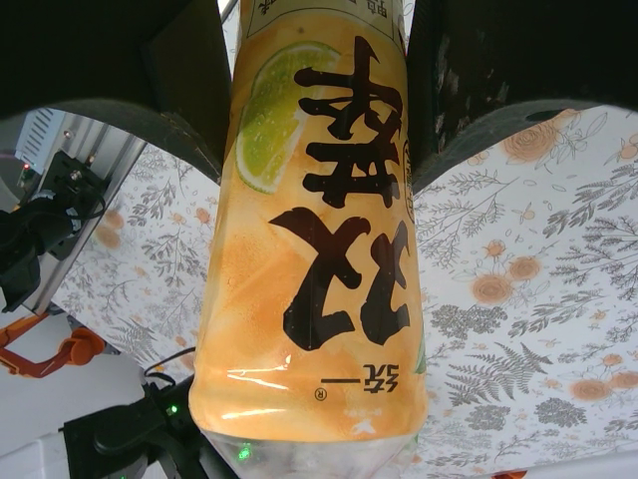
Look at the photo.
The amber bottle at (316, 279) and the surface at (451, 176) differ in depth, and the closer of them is the amber bottle at (316, 279).
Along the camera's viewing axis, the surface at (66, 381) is 71 cm out.
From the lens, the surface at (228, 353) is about 8 cm away.
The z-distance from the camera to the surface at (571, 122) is 32 cm.
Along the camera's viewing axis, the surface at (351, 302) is 8 cm out.
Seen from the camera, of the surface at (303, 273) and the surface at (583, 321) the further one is the surface at (583, 321).
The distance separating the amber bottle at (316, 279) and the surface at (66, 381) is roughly 82 cm.
